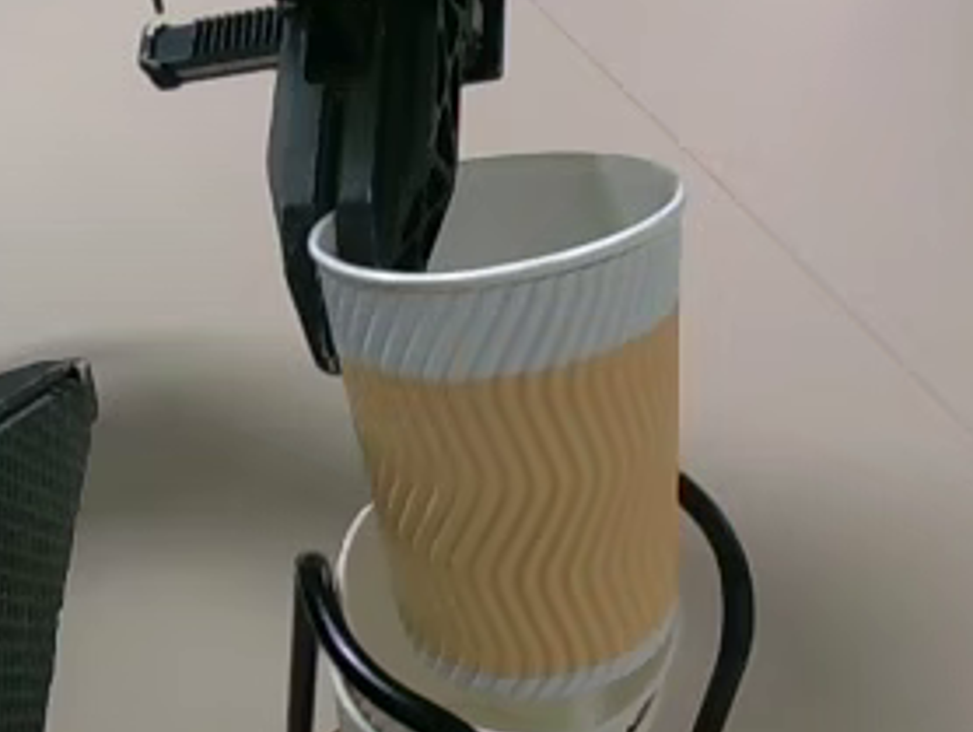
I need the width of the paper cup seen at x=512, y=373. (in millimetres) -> 56 millimetres
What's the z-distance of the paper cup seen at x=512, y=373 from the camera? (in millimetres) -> 221 millimetres
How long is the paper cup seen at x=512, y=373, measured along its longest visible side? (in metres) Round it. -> 0.11 metres
